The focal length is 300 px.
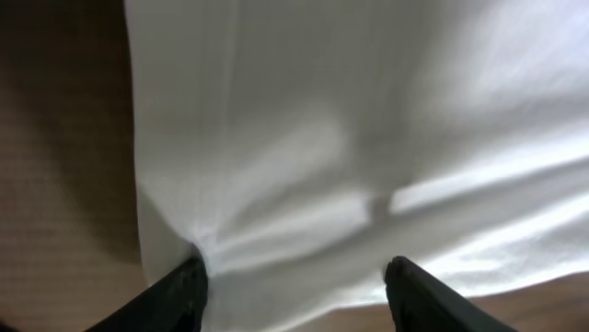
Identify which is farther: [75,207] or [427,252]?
[427,252]

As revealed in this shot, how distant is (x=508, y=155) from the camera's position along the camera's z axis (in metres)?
0.097

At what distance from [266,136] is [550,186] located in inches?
4.44

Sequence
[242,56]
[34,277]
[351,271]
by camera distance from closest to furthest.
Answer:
[242,56] < [34,277] < [351,271]

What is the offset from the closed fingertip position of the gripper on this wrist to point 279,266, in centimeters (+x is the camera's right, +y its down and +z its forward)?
(-0.5, 0.1, 0.9)

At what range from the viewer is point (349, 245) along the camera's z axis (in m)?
0.106

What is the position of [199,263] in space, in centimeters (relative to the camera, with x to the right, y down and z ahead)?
(-3.0, 3.0, 9.3)

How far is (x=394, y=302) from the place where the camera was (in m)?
0.093

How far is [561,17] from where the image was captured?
74 mm

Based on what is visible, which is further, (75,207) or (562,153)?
(562,153)

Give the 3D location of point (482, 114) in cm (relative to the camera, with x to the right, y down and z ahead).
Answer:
(5.3, -1.5, 8.5)

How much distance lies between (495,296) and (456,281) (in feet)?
0.135

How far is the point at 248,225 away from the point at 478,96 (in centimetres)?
7.4

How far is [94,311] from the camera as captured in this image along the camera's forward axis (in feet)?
0.331

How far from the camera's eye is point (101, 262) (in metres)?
0.089

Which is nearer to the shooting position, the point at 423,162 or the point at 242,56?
the point at 242,56

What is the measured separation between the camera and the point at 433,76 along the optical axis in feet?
0.245

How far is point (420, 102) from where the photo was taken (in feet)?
0.256

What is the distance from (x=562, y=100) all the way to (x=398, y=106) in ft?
0.183

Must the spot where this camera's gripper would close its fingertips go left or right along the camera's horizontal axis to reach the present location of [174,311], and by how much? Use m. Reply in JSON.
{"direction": "left", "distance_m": 0.030}

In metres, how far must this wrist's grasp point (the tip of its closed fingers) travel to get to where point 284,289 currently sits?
0.021

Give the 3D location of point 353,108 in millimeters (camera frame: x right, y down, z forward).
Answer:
(14, -14, 75)

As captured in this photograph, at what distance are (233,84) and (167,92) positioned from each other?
1.4cm

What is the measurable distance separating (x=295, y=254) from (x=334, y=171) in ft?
0.113

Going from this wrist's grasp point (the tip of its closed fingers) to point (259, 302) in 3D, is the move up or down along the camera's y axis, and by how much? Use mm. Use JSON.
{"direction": "down", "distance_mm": 18}

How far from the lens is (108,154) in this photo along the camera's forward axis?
0.228 feet

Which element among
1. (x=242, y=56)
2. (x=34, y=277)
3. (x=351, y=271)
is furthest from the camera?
(x=351, y=271)
